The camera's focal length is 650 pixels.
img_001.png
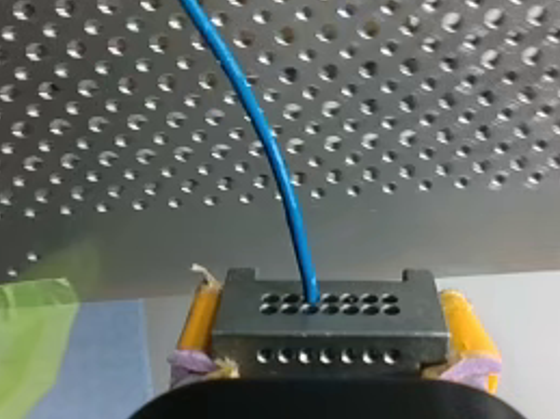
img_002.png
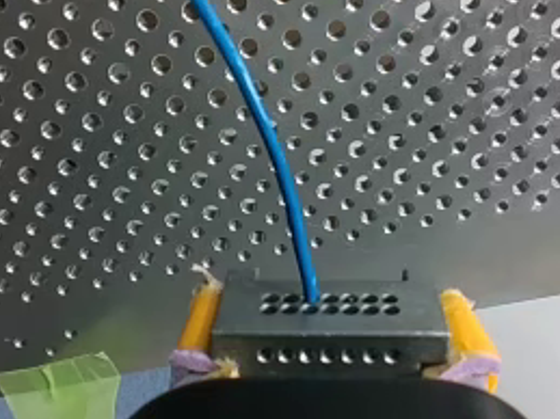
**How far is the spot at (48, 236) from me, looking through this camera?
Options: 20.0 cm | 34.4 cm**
34.4 cm

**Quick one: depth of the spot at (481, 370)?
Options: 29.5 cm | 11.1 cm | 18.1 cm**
11.1 cm

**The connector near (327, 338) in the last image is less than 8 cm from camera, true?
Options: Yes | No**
No

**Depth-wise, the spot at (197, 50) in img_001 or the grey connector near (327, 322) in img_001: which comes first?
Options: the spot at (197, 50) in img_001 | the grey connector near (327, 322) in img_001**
the grey connector near (327, 322) in img_001

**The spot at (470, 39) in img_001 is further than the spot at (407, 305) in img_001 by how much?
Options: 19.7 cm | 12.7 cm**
19.7 cm

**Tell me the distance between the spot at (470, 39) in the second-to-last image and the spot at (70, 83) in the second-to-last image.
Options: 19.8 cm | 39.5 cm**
19.8 cm

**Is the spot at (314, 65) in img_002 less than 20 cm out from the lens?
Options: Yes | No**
No

